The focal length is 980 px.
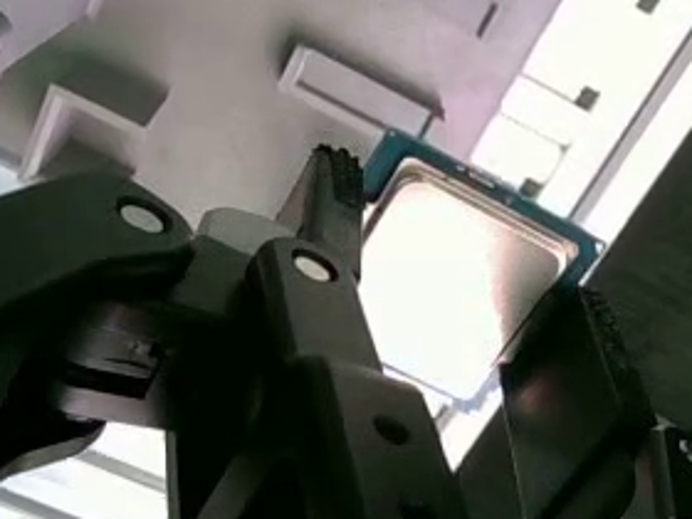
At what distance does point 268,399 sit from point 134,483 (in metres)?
0.370

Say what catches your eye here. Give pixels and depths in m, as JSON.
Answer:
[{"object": "cpu", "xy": [458, 270], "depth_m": 0.145}]

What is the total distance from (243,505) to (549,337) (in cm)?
6.9

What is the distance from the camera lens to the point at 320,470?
82 mm

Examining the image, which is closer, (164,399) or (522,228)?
(164,399)

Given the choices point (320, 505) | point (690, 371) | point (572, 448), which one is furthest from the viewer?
point (690, 371)

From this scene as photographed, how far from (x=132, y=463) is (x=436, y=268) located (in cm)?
32.6

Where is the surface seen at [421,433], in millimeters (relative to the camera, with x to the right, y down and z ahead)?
(7, 16, 89)

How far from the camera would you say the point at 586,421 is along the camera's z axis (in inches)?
5.11

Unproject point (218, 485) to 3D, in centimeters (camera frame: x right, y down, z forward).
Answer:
(-1.3, 2.3, 10.0)

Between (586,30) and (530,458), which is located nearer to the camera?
(530,458)

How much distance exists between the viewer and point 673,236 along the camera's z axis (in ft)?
4.218

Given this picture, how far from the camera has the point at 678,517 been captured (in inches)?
3.99

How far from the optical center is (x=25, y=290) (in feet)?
0.297

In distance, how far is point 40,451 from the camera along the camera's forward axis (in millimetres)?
105

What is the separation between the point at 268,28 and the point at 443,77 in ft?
0.209

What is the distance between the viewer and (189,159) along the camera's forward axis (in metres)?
0.370

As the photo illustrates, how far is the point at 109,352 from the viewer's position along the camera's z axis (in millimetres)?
106
